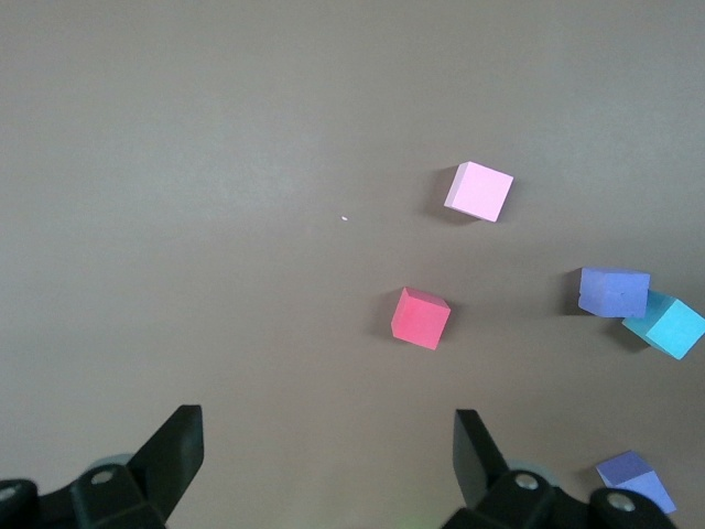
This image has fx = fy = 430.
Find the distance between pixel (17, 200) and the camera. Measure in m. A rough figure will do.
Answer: Approximately 0.62m.
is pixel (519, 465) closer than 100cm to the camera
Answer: Yep
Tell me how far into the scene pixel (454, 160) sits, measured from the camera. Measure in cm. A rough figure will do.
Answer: Close to 59cm.
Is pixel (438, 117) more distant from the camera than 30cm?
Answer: Yep
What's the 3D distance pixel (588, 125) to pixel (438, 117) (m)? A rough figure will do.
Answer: Roughly 0.20m in a straight line.
